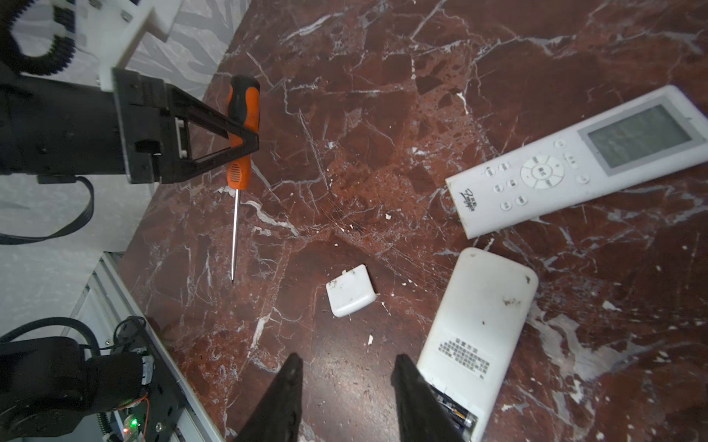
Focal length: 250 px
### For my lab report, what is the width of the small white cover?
Approx. 4.9 cm

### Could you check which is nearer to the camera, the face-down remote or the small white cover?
The face-down remote

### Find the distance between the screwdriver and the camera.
Approx. 23.3 cm

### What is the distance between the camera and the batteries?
Approx. 17.9 cm

